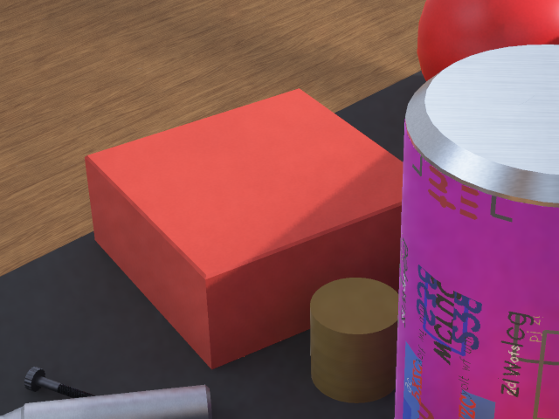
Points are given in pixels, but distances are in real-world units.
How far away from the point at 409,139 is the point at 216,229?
0.424 feet

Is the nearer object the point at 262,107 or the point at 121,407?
the point at 121,407

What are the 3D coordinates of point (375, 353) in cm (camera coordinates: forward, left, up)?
(36.2, -2.7, -4.1)

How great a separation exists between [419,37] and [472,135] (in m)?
0.239

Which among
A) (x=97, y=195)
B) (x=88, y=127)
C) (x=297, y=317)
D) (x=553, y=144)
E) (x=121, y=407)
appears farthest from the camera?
(x=88, y=127)

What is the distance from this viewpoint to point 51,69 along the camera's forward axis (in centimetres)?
231.1

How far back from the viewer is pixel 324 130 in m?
0.435

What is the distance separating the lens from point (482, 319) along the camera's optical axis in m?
0.265

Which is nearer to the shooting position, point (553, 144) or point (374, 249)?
point (553, 144)

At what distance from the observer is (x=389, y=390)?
374 millimetres

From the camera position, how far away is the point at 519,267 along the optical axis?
254mm

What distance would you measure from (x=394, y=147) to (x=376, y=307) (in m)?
0.139

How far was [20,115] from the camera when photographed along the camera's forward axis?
7.106 feet

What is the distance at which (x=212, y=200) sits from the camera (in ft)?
1.312

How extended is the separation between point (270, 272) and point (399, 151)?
0.131 m

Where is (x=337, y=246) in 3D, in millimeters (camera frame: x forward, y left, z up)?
(389, -18, -11)

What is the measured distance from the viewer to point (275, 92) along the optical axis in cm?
221.5

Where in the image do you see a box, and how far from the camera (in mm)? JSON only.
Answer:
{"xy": [248, 219], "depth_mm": 390}
